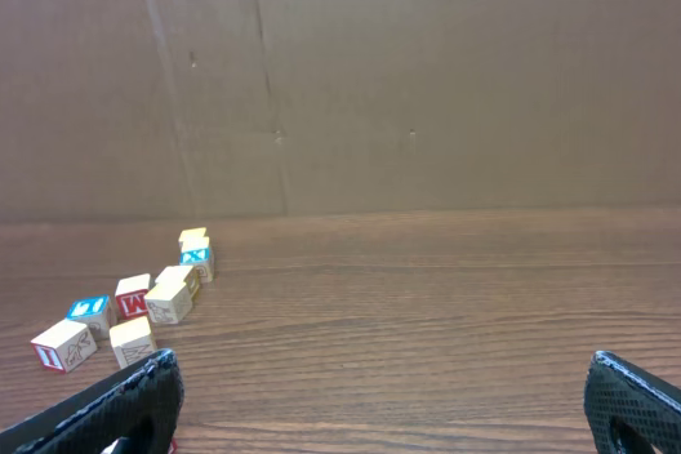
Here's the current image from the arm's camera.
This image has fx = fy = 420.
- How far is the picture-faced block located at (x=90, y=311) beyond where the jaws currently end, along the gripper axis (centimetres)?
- 24.4 cm
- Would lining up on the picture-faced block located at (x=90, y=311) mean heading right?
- nope
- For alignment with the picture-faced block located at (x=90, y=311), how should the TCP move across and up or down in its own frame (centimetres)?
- 27.3 cm to the left, 16.8 cm down
